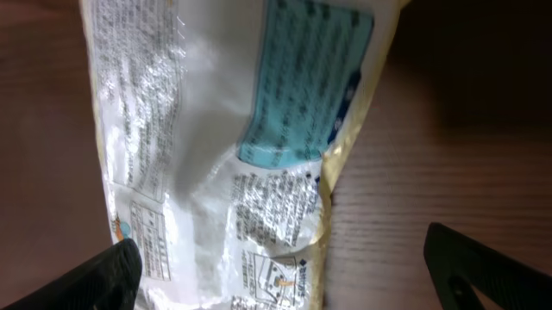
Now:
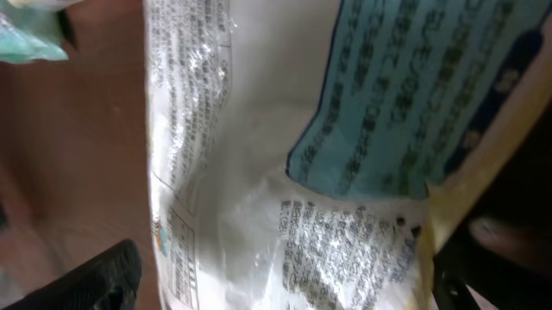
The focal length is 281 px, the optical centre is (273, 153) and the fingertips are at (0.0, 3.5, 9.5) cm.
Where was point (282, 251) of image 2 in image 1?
[234, 213]
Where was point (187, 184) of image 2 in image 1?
[149, 180]
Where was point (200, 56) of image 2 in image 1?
[153, 79]
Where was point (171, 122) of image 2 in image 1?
[125, 132]
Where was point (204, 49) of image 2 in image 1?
[157, 74]
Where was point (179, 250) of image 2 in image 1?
[149, 234]
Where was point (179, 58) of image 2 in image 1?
[132, 80]
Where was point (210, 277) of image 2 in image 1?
[181, 247]
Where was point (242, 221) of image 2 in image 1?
[204, 197]
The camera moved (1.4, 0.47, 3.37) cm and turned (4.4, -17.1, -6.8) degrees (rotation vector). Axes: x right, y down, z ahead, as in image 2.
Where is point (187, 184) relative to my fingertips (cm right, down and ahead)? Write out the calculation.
Match in image 1: (149, 180)
Lens distortion: small
Without the rotation = (149, 180) rotated by (-4.4, 17.1, 6.8) degrees = (236, 190)
Parallax in x = 236 - 187 = 49 px
Pixels from centre = 236 - 273 = -37 px
Depth = (focal length × move right - pixels from centre × move ahead) / parallax = (281 × 1.4 - (-37) × 3.37) / 49 = (393.4 - (-124.69)) / 49 = 518.09 / 49 = 10.6 cm
Right of the camera = (x - centre x) × depth / focal length = (187 - 273) × 10.6 / 281 = -3.2 cm
Down from the camera = (y - centre y) × depth / focal length = (184 - 153) × 10.6 / 281 = 1.2 cm
Offset = (right, down, depth) - fingertips = (-3.2, 1.2, 10.6) - (0.0, 3.5, 9.5) = (-3.2, -2.3, 1.1) cm
Would closing now pinch that exact spot? no
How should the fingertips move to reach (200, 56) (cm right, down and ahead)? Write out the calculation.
Match in image 1: (153, 79)
Lens distortion: small
Without the rotation = (153, 79) rotated by (-4.4, 17.1, 6.8) degrees = (252, 98)
Parallax in x = 252 - 200 = 52 px
Pixels from centre = 252 - 273 = -21 px
Depth = (focal length × move right - pixels from centre × move ahead) / parallax = (281 × 1.4 - (-21) × 3.37) / 52 = (393.4 - (-70.77)) / 52 = 464.17 / 52 = 8.9 cm
Right of the camera = (x - centre x) × depth / focal length = (200 - 273) × 8.9 / 281 = -2.3 cm
Down from the camera = (y - centre y) × depth / focal length = (56 - 153) × 8.9 / 281 = -3.1 cm
Offset = (right, down, depth) - fingertips = (-2.3, -3.1, 8.9) - (0.0, 3.5, 9.5) = (-2.3, -6.6, -0.6) cm
Would closing now pinch that exact spot? no
